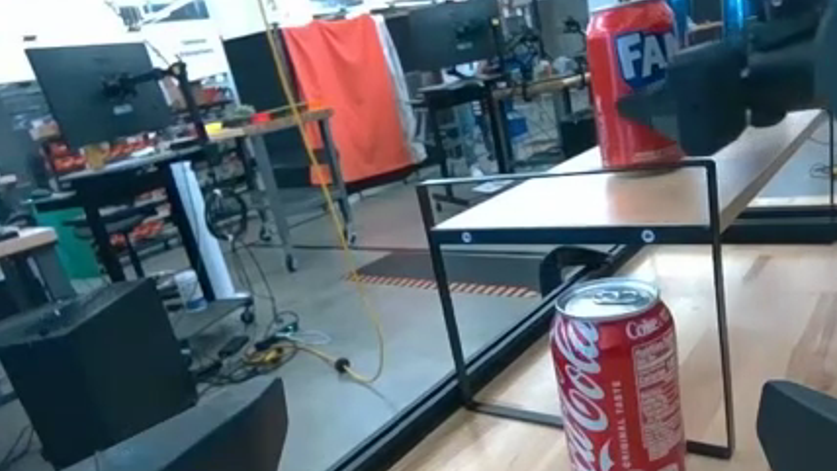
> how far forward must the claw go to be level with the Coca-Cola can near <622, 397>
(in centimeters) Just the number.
18
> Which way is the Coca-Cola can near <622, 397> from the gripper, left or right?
right
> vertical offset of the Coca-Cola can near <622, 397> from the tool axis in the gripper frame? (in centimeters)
10 down
